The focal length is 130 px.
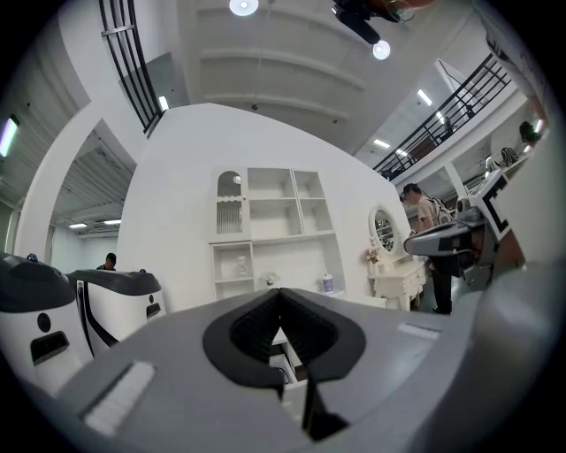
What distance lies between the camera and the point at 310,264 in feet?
3.963

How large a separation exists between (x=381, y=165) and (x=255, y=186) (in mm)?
5618

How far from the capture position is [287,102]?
3.441 metres

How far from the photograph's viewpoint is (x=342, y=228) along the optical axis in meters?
1.410

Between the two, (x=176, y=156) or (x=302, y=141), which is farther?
(x=302, y=141)

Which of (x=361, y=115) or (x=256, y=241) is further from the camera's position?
(x=361, y=115)

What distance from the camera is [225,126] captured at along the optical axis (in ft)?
5.046

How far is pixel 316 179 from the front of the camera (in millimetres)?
1290

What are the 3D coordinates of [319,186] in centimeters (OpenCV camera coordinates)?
(38.9, -36.9, 123.5)

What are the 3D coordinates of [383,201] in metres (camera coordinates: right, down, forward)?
(1.661, -0.369, 1.804)

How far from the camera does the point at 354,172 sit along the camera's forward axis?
71.52 inches

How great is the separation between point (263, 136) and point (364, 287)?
2.236 metres

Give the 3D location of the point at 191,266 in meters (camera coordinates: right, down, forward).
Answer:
(-0.735, 0.356, 0.970)

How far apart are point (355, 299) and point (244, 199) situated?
1.056m

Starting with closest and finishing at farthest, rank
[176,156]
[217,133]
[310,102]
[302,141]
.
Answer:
1. [176,156]
2. [217,133]
3. [302,141]
4. [310,102]

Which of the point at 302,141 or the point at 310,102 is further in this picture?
the point at 310,102

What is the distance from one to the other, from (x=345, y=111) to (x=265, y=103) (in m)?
2.807

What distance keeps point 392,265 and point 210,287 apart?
191.0 cm

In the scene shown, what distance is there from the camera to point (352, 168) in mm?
1845

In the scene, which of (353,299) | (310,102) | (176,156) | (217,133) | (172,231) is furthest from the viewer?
(310,102)

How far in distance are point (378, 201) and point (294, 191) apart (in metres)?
1.514

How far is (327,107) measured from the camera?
3.577m

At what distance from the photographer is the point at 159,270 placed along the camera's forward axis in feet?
2.936
